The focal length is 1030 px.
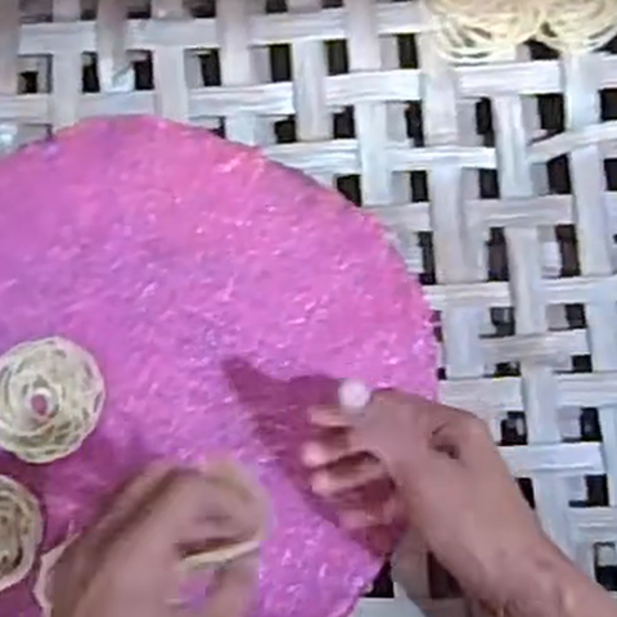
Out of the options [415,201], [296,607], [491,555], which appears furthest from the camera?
[415,201]

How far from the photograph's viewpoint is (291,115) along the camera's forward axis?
67.3 cm

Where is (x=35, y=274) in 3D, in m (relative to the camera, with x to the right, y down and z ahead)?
(-0.172, -0.021, 0.648)

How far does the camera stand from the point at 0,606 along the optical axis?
602 mm

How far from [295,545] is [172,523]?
18.4 centimetres

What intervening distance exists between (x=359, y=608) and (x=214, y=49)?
0.364 metres

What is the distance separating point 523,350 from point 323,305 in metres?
0.123

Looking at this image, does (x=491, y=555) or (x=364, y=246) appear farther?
(x=364, y=246)

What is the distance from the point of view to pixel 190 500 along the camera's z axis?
0.436m

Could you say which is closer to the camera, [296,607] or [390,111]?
[296,607]

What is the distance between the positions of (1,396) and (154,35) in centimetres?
25.2

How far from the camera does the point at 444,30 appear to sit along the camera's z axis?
2.161 feet

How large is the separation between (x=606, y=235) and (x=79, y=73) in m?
0.351

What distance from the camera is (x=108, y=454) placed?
2.023ft

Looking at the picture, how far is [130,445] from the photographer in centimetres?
61.9

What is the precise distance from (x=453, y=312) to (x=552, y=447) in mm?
100

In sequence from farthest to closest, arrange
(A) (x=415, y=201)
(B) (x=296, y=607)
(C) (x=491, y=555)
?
(A) (x=415, y=201) > (B) (x=296, y=607) > (C) (x=491, y=555)

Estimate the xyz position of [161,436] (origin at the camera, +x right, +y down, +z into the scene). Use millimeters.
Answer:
(-90, 78, 621)

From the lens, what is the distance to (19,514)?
611 millimetres

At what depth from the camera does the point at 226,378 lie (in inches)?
24.72

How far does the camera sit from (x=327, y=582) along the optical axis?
0.589 metres

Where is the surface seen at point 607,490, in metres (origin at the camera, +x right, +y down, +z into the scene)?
(0.172, 0.105, 0.589)

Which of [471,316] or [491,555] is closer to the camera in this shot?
[491,555]
